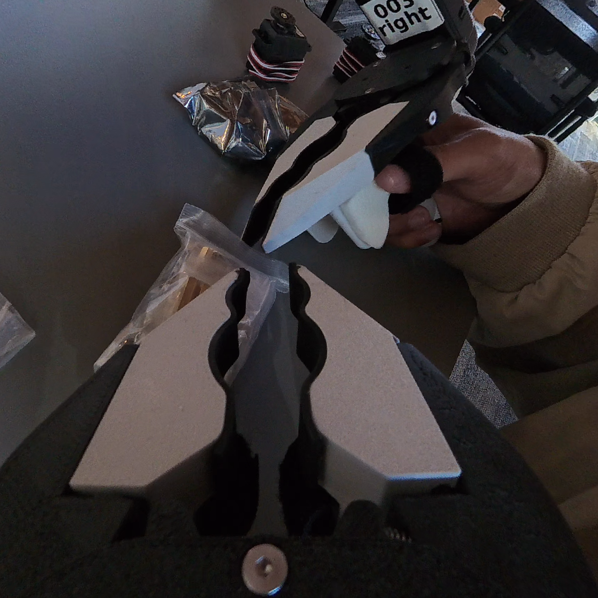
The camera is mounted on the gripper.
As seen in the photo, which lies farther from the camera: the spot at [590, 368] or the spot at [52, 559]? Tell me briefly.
Probably the spot at [590, 368].
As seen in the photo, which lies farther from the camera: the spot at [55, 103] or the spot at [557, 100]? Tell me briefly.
Probably the spot at [557, 100].
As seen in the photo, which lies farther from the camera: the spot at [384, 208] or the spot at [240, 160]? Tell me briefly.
Probably the spot at [240, 160].
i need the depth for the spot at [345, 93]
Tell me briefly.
Estimated at 23.3 cm.
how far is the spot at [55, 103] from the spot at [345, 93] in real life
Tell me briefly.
About 17.0 cm, straight-line.
